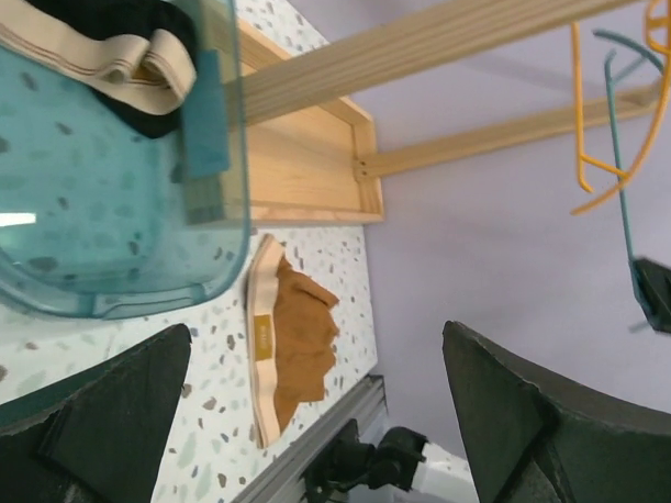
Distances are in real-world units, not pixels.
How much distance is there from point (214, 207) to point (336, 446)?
46.8cm

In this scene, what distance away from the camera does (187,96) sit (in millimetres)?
431

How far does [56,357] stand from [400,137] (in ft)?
2.614

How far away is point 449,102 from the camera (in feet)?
2.972

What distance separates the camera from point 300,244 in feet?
2.272

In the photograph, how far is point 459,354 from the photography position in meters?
0.127

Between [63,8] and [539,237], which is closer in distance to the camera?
[63,8]

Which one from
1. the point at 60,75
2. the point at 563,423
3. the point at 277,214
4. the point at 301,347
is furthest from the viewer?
the point at 301,347

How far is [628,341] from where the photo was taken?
78.8 centimetres

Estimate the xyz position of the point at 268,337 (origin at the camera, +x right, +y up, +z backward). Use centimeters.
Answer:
(-8.6, -11.1, -55.0)

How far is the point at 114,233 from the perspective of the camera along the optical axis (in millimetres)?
376

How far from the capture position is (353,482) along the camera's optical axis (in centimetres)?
66.6

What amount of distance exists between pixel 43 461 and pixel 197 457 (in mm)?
414

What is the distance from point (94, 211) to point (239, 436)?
30.3cm

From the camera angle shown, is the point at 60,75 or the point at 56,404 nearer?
the point at 56,404

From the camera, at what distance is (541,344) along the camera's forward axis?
0.849 m

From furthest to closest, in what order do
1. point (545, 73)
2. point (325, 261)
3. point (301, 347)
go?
point (545, 73) → point (325, 261) → point (301, 347)

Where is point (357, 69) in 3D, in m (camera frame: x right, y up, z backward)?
(0.020, 0.166, -0.392)

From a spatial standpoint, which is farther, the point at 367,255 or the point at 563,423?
the point at 367,255

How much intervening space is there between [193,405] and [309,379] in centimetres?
19.1

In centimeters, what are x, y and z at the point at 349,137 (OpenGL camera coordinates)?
(3.1, 24.8, -93.9)

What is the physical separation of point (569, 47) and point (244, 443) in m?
0.891

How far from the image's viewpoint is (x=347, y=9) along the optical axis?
78.8cm
